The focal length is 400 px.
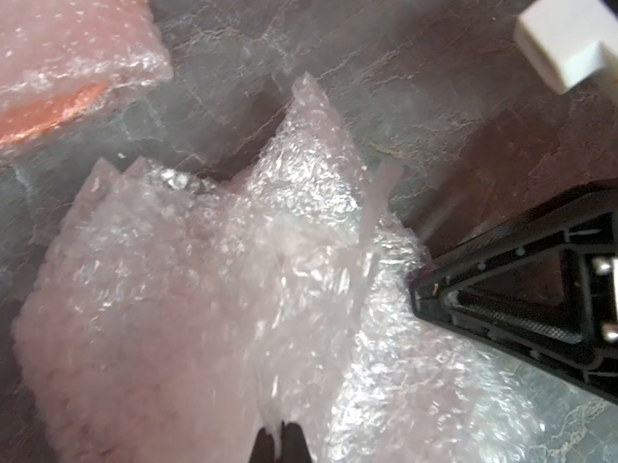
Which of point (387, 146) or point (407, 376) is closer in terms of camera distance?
point (407, 376)

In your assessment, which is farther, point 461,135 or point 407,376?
point 461,135

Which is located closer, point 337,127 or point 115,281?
point 115,281

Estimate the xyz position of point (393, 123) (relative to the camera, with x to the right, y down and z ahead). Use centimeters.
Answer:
(4.6, -5.7, 22.5)

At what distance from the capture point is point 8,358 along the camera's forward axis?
165mm

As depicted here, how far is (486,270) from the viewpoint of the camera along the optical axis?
15.9 centimetres

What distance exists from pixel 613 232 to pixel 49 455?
222 mm

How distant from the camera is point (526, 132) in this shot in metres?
0.239

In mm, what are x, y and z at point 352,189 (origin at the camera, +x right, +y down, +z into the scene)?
(18, -17, 172)

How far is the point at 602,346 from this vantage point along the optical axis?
0.141m

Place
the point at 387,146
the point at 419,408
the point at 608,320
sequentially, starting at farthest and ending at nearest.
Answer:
the point at 387,146 > the point at 419,408 > the point at 608,320

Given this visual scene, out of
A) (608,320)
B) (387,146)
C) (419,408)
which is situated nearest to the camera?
(608,320)

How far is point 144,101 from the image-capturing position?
202 mm

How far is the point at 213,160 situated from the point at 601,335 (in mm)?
172

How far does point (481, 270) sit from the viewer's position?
0.161 m

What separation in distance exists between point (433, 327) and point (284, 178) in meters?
0.086

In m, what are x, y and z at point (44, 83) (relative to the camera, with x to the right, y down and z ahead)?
(-0.109, -0.057, 0.155)

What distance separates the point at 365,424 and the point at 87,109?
0.574ft

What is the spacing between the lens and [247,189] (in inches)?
6.36

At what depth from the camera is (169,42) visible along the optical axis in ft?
0.696

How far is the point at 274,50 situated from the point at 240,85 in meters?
0.030

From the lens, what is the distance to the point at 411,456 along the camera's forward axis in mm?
162

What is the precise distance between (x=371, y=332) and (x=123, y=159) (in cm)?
14.1
